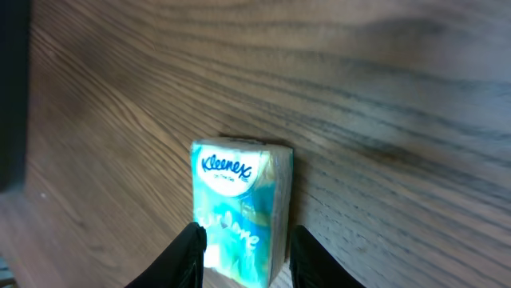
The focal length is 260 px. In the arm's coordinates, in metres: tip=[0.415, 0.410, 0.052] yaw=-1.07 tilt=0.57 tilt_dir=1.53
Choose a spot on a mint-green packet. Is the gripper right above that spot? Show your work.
Mint-green packet: at (242, 168)
Where the gripper would land: (302, 193)
Offset right in the picture ≈ -0.021 m
Offset up in the picture ≈ 0.018 m
Picture right, in the arm's axes = (cos(yaw), sin(yaw)) = (cos(-1.07), sin(-1.07)) = (0.480, -0.877)
Picture up, in the arm's axes = (-sin(yaw), cos(yaw)) = (0.877, 0.480)
Move = offset right × picture right + offset up × picture up = -0.021 × (0.480, -0.877) + 0.018 × (0.877, 0.480) = (0.006, 0.027) m
New position = tip + move = (0.415, 0.410) + (0.006, 0.027) = (0.421, 0.437) m
Length of the move = √(0.006² + 0.027²) = 0.028 m
Lined up (within 0.02 m)? 0.028 ≥ 0.02, so no
